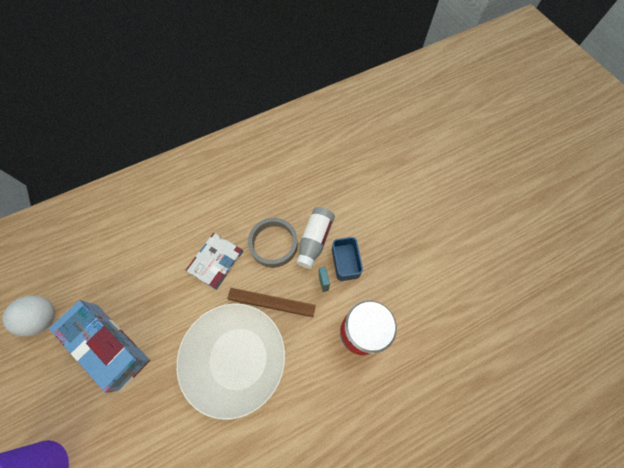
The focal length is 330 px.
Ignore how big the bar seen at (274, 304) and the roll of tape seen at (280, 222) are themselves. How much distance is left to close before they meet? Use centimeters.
5.3 centimetres

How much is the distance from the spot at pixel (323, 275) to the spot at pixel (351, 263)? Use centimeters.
8.3 centimetres

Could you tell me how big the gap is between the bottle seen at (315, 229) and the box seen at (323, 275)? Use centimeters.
1.5 centimetres

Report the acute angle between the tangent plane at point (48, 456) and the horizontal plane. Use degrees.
90 deg

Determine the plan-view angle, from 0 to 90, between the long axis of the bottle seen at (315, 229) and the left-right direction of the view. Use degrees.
70 deg

